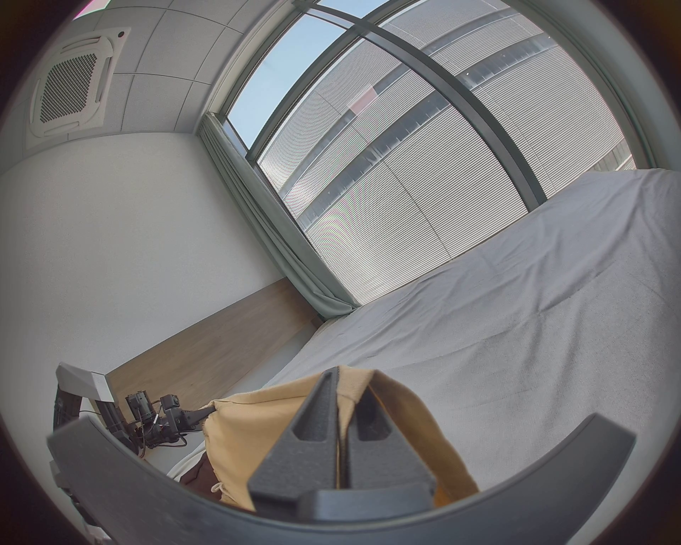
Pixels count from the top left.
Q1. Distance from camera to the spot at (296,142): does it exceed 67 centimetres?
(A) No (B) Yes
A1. (B)

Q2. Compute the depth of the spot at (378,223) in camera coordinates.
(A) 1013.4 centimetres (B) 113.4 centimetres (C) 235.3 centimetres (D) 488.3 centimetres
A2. (B)

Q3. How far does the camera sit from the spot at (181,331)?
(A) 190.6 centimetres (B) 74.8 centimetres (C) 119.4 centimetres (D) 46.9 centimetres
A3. (B)

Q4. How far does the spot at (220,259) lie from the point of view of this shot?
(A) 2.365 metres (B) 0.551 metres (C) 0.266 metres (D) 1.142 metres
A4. (D)

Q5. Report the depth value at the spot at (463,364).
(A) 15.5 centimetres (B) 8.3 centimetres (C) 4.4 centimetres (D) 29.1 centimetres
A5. (D)

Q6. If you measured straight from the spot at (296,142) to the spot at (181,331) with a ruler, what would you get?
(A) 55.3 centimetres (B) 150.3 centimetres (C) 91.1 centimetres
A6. (B)

